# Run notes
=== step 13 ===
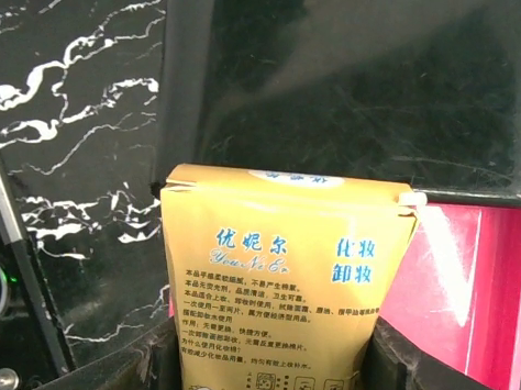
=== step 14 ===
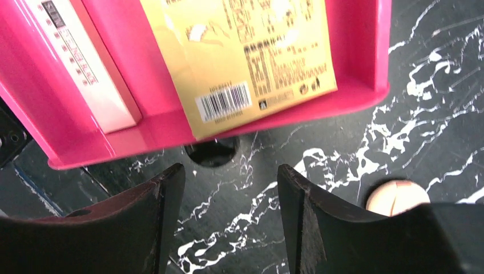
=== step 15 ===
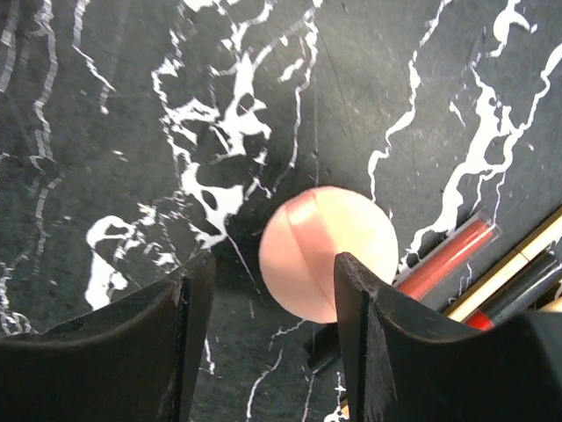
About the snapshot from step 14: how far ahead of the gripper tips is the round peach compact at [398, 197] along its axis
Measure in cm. Approx. 2.4 centimeters.
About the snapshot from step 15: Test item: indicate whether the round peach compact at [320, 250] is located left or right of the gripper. Right.
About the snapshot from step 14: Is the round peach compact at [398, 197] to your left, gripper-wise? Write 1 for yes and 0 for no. 0
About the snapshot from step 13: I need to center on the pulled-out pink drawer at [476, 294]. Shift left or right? Right.
